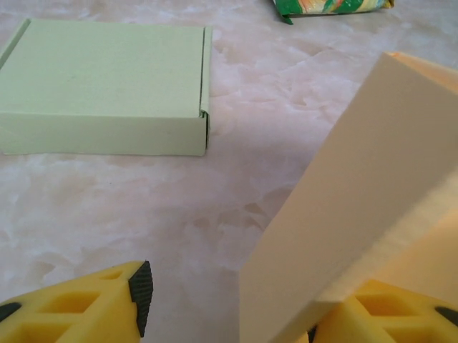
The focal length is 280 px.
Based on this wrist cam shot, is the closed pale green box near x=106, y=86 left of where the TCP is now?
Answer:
yes
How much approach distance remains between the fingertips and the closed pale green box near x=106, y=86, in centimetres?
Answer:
12.6 cm
